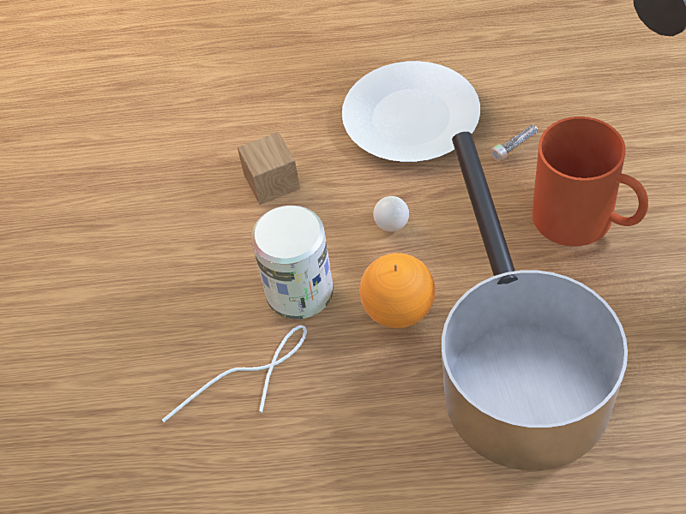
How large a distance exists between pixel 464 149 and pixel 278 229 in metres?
0.210

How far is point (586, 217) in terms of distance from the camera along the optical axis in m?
1.115

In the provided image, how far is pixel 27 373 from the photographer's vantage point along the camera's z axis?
1119 mm

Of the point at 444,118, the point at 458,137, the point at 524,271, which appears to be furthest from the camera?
the point at 444,118

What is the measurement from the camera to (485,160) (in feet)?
4.065

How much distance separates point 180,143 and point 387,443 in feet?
1.573

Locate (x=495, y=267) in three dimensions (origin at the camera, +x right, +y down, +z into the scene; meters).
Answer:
(0.149, 0.011, 1.036)

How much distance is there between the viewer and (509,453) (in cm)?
98.4

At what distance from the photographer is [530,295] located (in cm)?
105.6

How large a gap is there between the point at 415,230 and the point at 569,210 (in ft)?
0.578

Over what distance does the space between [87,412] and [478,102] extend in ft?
1.904

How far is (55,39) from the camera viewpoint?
1428 millimetres

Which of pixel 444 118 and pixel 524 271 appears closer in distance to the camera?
pixel 524 271

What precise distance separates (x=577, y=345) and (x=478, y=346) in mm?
100

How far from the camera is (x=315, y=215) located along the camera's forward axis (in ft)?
3.519

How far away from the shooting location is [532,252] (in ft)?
3.793

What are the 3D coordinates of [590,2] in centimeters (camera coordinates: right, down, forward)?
(32.4, -33.4, 138.4)

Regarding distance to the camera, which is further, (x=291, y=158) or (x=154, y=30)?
(x=154, y=30)

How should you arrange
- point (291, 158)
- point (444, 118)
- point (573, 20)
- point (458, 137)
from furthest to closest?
point (573, 20) → point (444, 118) → point (291, 158) → point (458, 137)

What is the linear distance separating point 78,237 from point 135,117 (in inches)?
7.55

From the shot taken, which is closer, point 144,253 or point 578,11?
point 144,253

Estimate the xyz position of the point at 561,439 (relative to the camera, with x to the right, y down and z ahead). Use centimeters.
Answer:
(19.7, 16.5, 95.4)

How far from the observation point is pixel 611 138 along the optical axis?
1.111m
